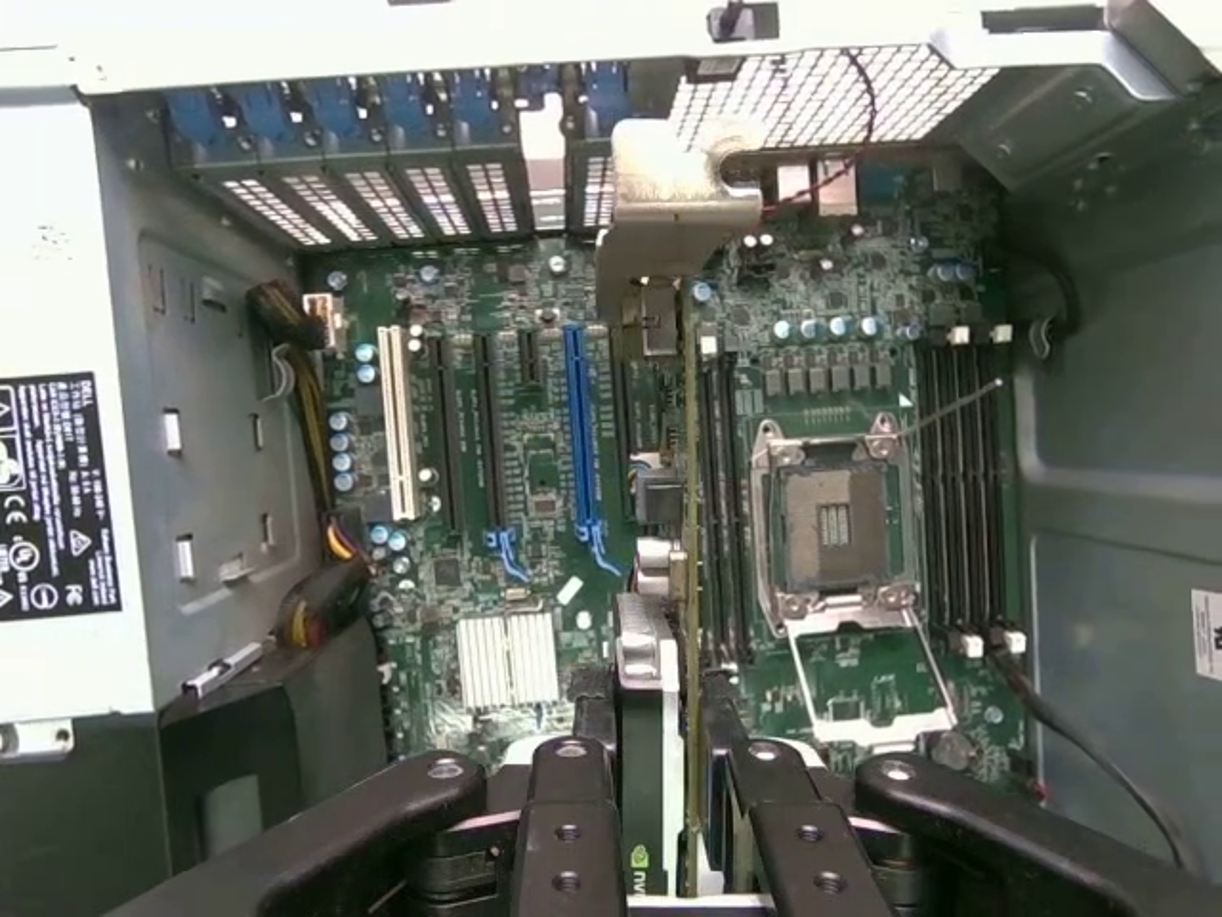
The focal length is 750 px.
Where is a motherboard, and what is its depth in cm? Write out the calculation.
Location: (510, 457)
Edge pixels: (366, 535), (1011, 467)
Apparent size = sqrt((1011 - 366)**2 + (535 - 467)**2) = 649 px
Actual size ~ 30.5 cm
Distance = focal length * actual size / apparent size = 750 * 30.5 / 649 = 35.2 cm
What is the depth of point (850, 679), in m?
0.36
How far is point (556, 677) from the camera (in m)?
0.35
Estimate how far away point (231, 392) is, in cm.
26.7
